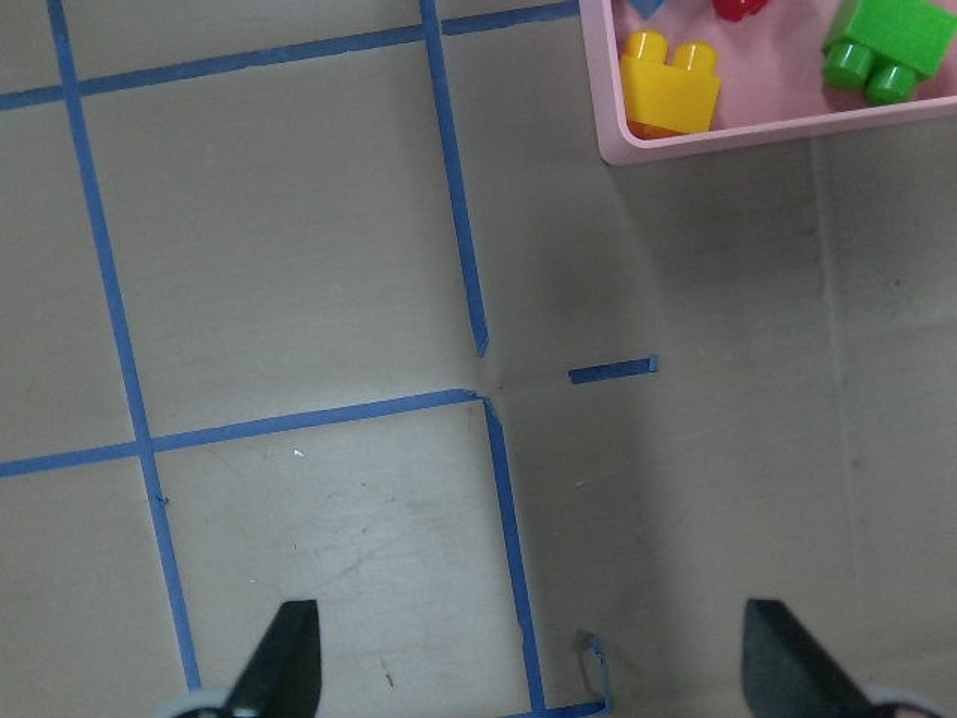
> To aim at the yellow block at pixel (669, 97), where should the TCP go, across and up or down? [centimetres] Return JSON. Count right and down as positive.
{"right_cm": 9.9, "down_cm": -18.8}
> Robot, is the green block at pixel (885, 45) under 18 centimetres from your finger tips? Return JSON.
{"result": false}
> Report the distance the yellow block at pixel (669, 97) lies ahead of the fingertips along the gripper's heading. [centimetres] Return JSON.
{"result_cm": 28.7}
